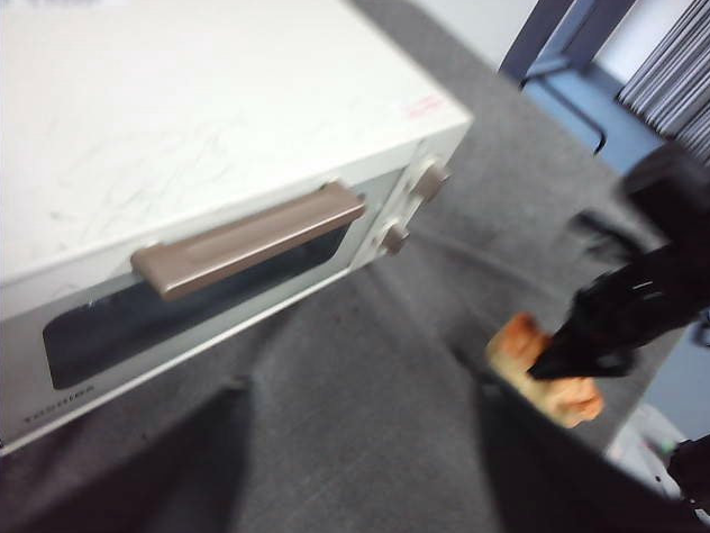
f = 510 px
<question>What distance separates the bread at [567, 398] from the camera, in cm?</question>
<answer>45.3 centimetres</answer>
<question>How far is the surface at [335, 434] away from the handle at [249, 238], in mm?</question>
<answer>221 millimetres</answer>
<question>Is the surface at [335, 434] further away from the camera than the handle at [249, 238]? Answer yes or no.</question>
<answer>Yes</answer>
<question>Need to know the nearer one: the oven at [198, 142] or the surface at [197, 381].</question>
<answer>The oven at [198, 142]</answer>
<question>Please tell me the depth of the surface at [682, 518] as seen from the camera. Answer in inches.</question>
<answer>2.6 inches</answer>
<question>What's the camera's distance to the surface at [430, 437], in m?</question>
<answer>0.450 metres</answer>
